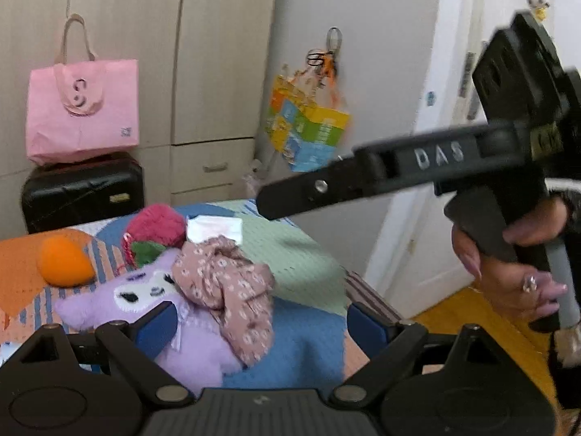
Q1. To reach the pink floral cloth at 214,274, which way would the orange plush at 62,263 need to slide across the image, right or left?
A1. right

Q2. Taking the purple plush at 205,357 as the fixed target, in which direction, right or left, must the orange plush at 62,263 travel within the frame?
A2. right

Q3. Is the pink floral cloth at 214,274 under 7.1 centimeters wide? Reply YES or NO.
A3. YES.

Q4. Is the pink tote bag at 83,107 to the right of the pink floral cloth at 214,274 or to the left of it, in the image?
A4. left

